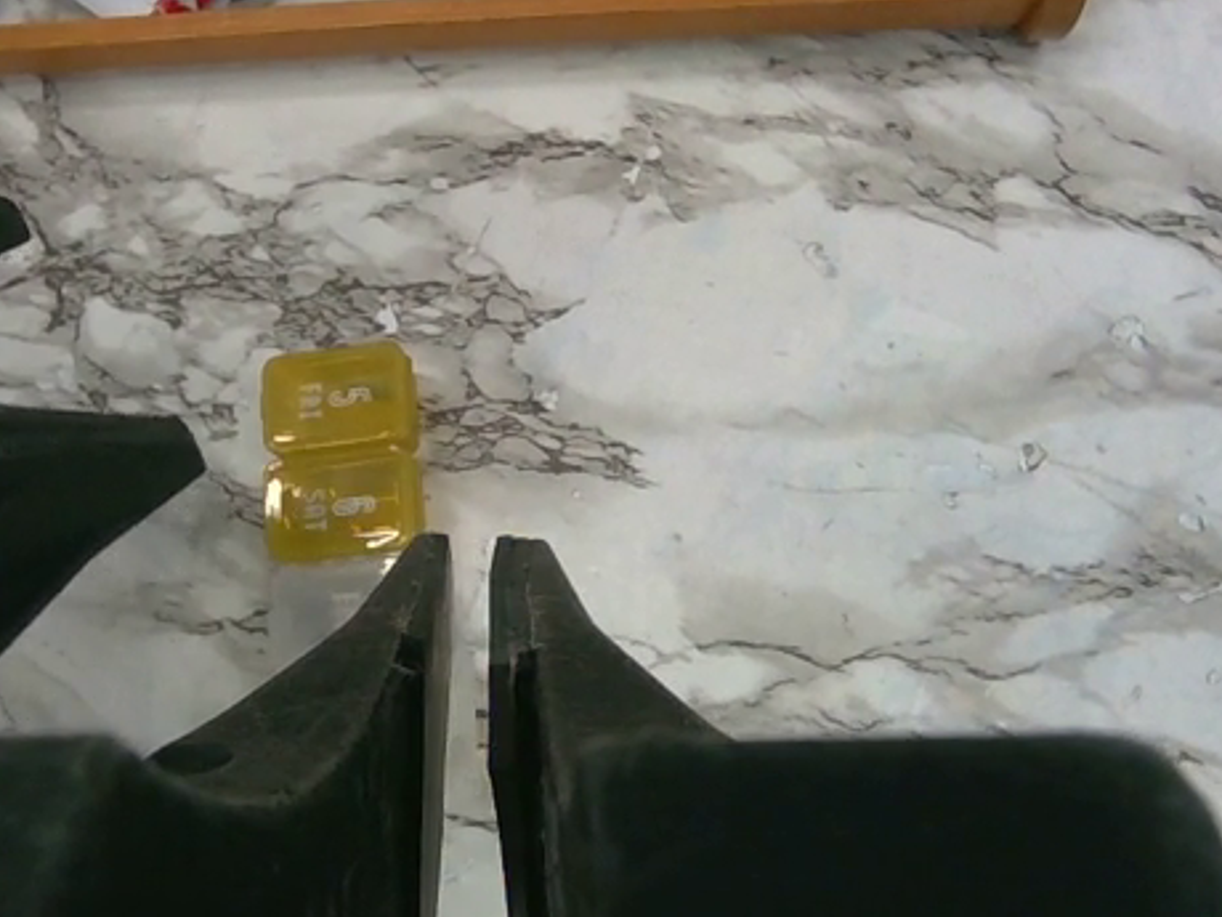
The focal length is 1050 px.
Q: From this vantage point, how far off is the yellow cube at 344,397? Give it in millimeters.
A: 282
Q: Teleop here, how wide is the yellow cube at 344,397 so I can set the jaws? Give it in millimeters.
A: 27
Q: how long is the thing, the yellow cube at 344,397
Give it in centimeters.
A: 4.3
